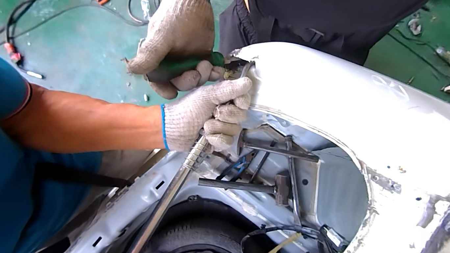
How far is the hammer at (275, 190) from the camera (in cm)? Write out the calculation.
Edge pixels: (199, 178), (288, 200)
Actual span across the view ≈ 32.6 cm
Apparent span = √((288 - 199)² + (200 - 178)²) = 92 px
Focal length ≈ 210 px
Depth = focal length · actual span / apparent span = 210 · 32.6 / 92 = 74.4 cm
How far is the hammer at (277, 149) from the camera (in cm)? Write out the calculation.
Edge pixels: (239, 134), (317, 162)
Actual span across the view ≈ 31.2 cm
Apparent span = √((317 - 239)² + (162 - 134)²) = 83 px
Depth = focal length · actual span / apparent span = 210 · 31.2 / 83 = 78.9 cm
